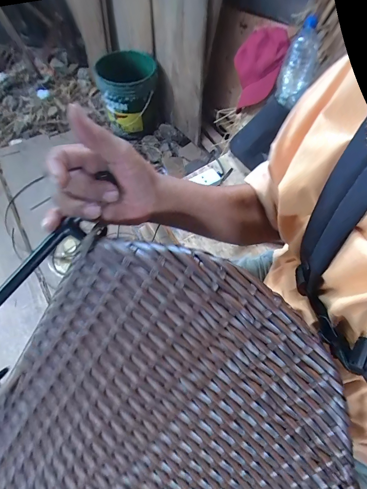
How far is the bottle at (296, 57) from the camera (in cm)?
67.3
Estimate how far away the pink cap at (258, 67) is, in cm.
79.4
